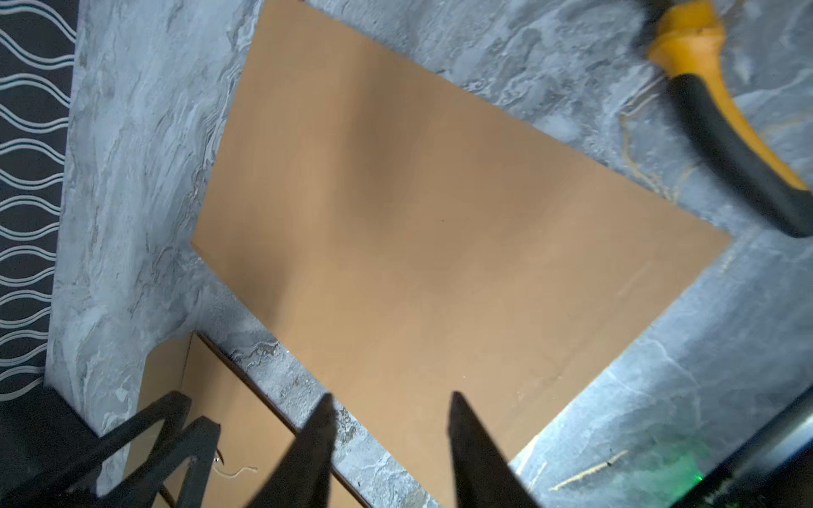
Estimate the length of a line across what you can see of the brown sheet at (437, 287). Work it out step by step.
Actual size ≈ 34.7 cm
Edge pixels: (215, 164), (595, 375)
Size in the image = √((595 − 215)² + (375 − 164)²) = 435 px
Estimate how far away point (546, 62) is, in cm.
16.0
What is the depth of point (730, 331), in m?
0.142
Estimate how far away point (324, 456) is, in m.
0.081
